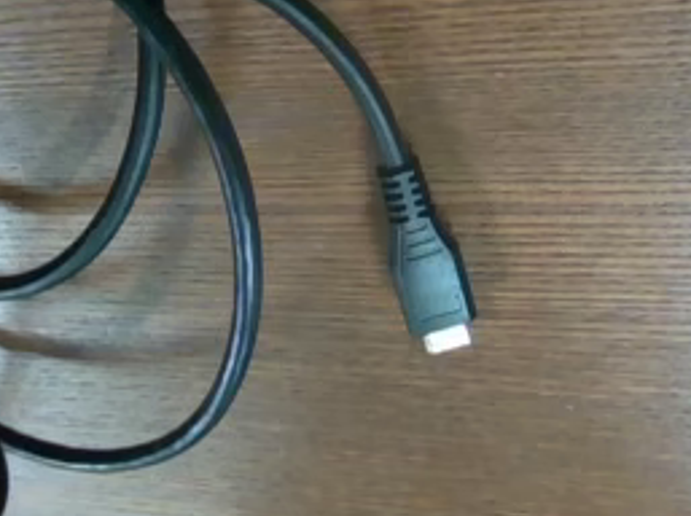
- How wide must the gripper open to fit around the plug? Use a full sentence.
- Width-wise, the plug comes in at 0.014 metres.
